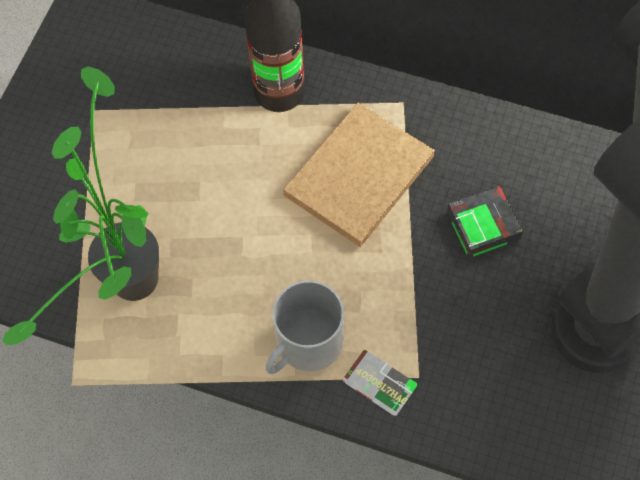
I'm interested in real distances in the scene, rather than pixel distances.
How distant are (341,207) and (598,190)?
14.58 inches

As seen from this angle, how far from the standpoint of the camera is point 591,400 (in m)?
1.44

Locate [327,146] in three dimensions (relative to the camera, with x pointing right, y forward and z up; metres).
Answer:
(0.011, 1.578, 0.135)

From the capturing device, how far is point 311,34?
74.34 inches

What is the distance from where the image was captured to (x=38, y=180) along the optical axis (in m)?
1.59

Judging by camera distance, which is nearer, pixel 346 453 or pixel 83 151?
pixel 83 151

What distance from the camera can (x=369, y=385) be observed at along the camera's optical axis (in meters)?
1.45

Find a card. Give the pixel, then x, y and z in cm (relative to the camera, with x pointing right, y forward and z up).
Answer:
[379,382], at (7.9, 145.0, -18.9)

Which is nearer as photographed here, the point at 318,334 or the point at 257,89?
the point at 318,334

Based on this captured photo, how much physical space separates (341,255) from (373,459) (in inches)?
25.81

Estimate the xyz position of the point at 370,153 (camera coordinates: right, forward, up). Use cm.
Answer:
(7.3, 157.1, 12.4)

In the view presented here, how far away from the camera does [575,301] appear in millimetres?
1367

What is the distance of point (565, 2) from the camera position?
62.70 inches

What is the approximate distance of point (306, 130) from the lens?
1.61m

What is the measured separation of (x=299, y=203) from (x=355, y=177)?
0.289ft

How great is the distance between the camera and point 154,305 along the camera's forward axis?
1502 mm

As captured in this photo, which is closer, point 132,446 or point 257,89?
point 257,89

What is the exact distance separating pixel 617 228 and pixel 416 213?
484mm
